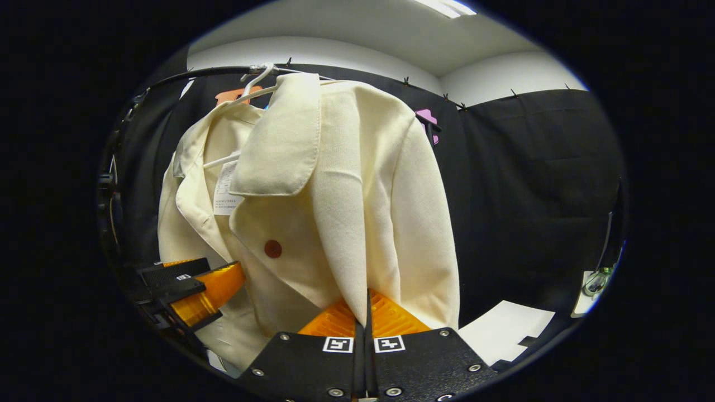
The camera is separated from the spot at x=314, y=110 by 10.4 centimeters.
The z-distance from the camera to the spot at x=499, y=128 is 82.3 centimeters.
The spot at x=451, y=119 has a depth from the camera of 101.6 centimeters.
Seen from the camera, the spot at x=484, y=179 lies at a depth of 95.4 centimeters.
